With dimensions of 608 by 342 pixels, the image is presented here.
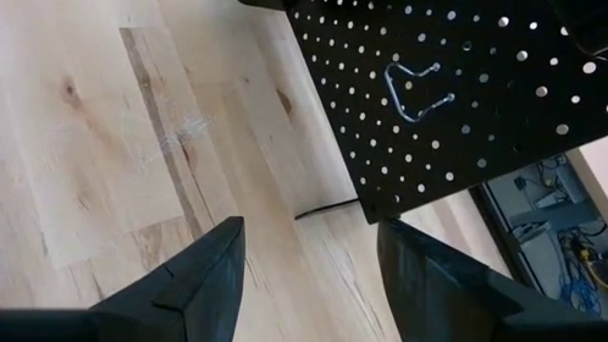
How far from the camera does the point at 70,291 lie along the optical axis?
228 mm

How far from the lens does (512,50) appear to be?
0.26 metres

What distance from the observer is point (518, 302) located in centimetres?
6.5

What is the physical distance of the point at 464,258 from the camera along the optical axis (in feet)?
0.27

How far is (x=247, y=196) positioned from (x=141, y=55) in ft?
0.47

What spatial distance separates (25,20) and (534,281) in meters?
0.56

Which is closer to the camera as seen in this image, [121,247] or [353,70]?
[121,247]

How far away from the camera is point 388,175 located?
1.108 feet

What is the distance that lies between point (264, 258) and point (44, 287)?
0.15 metres

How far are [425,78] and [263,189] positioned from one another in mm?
154

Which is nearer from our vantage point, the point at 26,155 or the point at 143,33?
the point at 26,155

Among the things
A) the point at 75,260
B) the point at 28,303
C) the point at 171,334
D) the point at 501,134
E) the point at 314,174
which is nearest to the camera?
the point at 171,334

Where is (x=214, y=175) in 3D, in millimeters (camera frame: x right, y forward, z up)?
(-72, 312, -3)

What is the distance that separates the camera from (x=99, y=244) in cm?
24.6

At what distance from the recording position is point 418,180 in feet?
1.04

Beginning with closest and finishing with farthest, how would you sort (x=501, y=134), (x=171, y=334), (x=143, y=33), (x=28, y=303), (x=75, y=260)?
(x=171, y=334) → (x=28, y=303) → (x=75, y=260) → (x=501, y=134) → (x=143, y=33)

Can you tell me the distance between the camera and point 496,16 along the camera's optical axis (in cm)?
26.3

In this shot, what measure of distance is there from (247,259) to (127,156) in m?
0.12

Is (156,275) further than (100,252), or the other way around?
(100,252)

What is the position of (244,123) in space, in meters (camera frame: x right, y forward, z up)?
(-0.053, 0.348, 0.042)

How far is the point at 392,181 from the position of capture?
33.6 cm

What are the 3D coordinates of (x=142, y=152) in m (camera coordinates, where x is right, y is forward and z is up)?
(-0.120, 0.285, 0.014)

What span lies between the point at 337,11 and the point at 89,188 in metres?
0.25
